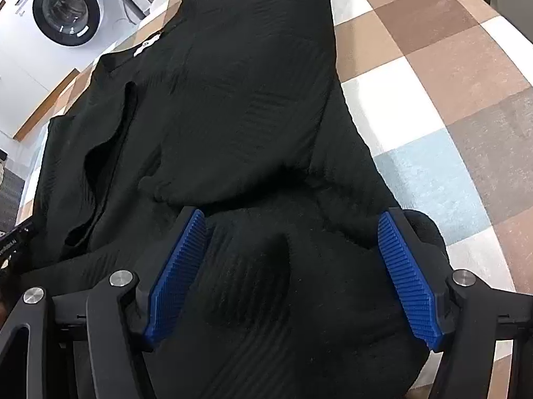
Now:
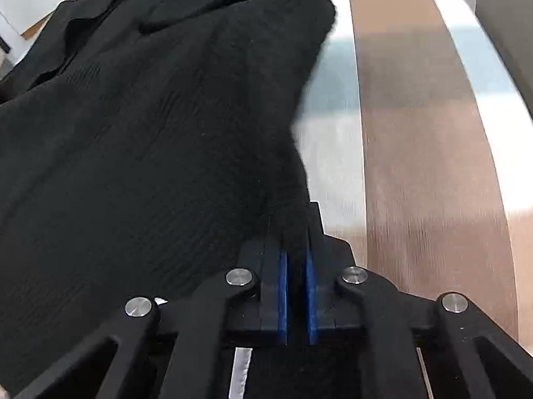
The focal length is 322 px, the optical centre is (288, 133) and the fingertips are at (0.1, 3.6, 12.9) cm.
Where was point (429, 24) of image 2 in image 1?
[513, 87]
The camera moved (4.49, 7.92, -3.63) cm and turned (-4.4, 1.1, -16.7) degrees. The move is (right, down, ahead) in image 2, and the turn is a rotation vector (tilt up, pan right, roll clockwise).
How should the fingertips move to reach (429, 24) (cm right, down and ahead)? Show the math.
Same point in image 1: (513, 87)
Lens distortion: too large to triangulate
Depth by eye ≈ 20.4 cm
Right of the camera ≈ 10.1 cm
Down from the camera ≈ -7.8 cm
Offset = (right, down, depth) − fingertips = (10.1, -7.8, 20.4) − (0.1, 3.6, 12.9) = (10.0, -11.4, 7.5) cm
Between the fingers? no
